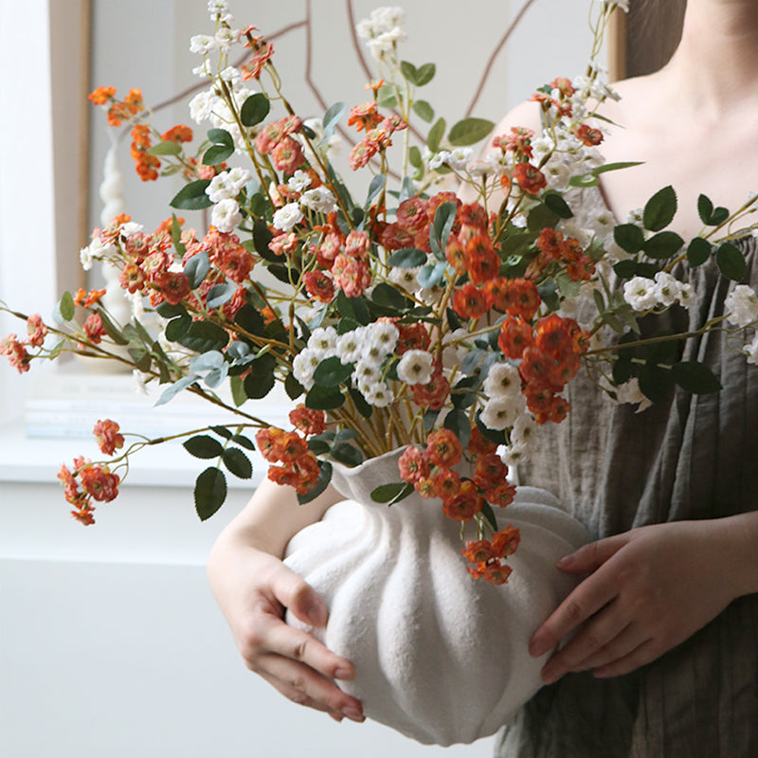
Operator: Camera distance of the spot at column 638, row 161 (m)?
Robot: 1.42
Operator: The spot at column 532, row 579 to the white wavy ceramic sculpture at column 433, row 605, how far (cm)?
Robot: 9
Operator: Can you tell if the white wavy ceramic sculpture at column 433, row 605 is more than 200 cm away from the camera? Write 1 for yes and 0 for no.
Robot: 0
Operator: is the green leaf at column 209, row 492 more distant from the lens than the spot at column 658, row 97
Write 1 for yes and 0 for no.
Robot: 0
